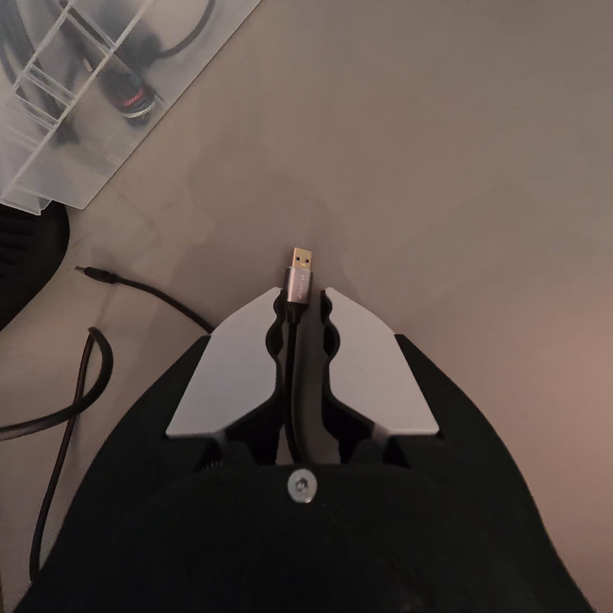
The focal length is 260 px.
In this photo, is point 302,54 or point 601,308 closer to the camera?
point 601,308

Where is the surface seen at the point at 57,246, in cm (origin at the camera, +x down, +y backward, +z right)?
(-5.9, -25.0, -24.2)

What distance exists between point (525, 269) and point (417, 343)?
0.194 feet

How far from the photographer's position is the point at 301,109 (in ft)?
0.586

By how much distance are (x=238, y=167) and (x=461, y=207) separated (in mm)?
152

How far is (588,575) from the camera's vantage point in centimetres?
9.9

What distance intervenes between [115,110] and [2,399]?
299 mm

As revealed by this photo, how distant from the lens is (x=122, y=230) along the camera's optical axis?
229mm

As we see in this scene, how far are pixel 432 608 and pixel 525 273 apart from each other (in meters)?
0.132

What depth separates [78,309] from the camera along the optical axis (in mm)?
236

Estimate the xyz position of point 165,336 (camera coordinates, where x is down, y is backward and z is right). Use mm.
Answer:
(22, -193, -106)

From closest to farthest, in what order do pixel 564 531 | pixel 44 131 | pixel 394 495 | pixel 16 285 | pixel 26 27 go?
pixel 394 495 < pixel 564 531 < pixel 26 27 < pixel 44 131 < pixel 16 285

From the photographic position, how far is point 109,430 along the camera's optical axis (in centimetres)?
20.0

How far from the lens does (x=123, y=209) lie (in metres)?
0.233

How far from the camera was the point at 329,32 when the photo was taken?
179mm

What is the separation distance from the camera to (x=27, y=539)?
214mm

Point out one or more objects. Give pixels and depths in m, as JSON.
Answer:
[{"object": "bench", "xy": [431, 166], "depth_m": 0.142}]

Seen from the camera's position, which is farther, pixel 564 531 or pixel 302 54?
pixel 302 54
